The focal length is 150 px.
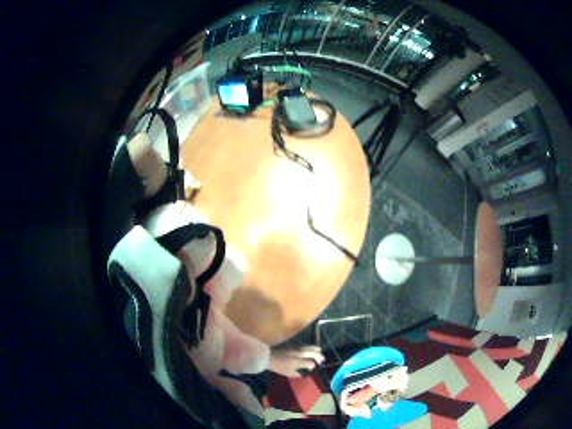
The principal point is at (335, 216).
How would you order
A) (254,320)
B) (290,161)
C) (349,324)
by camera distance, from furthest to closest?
1. (349,324)
2. (290,161)
3. (254,320)

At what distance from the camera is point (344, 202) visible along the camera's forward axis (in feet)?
0.954

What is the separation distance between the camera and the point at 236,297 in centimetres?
19.9

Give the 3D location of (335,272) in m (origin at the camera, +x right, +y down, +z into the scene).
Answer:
(0.000, 0.101, 0.251)

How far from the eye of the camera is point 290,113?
285 mm

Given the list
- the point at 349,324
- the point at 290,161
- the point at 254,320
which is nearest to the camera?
the point at 254,320

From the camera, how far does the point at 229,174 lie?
0.806ft

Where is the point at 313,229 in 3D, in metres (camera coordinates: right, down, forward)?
(-0.039, 0.024, 0.262)

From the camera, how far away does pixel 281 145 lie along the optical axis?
0.283 meters

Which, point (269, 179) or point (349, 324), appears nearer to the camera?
point (269, 179)

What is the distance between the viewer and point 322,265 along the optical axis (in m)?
0.250

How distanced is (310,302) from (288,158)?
11.30 inches

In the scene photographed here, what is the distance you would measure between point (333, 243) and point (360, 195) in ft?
0.377

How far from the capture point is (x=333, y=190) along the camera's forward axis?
0.964 ft

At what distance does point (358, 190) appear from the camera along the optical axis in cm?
30.4

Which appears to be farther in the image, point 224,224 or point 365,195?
point 365,195

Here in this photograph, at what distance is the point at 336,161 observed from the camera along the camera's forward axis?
12.23 inches

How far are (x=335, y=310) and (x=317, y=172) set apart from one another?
1.225 metres

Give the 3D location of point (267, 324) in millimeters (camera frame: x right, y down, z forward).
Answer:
(-123, 196, 199)

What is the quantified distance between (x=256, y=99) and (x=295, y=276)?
427mm

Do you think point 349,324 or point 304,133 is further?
point 349,324

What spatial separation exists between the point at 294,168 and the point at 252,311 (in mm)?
289

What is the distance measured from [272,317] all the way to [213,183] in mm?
289
